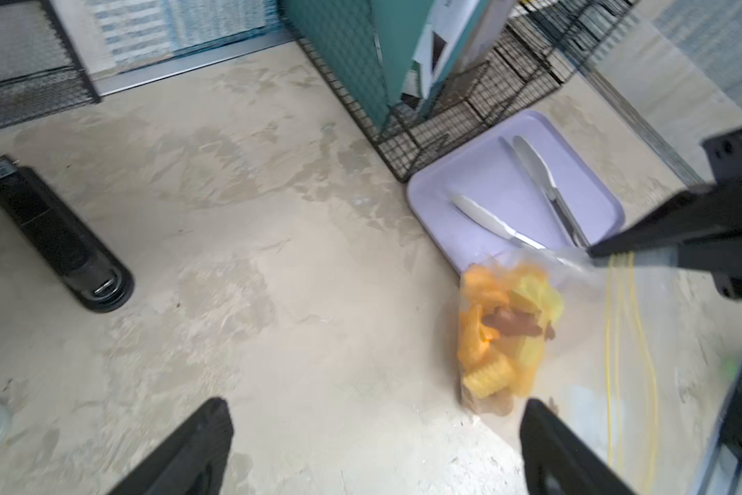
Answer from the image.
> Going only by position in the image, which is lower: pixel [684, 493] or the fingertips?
Pixel [684, 493] is lower in the image.
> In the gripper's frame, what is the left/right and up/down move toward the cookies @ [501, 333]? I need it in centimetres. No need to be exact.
Move 11cm right and 14cm down.
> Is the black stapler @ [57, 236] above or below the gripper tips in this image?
In the image, the black stapler @ [57, 236] is above the gripper tips.
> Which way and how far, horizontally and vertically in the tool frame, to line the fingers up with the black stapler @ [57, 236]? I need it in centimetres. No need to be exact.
The gripper should go 26cm left and 5cm down.
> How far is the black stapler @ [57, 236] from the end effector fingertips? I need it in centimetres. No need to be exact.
Roughly 32cm.
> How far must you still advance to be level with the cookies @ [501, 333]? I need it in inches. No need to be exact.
Around 7in forward.
